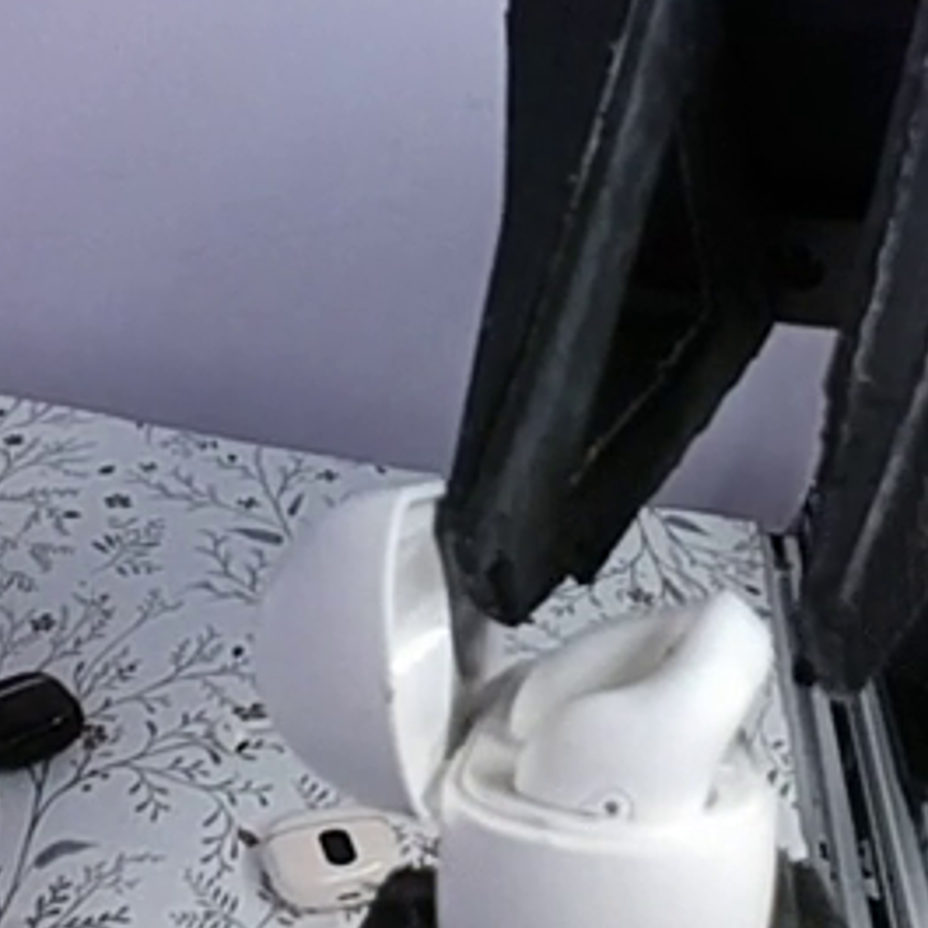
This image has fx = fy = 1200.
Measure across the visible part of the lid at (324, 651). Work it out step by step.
Real size: about 1.4 cm
Edges: (257, 651), (449, 651)
Size in pixels = 449 - 257 = 192 px
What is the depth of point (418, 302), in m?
0.773
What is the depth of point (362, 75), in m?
0.726
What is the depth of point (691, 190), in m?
0.136
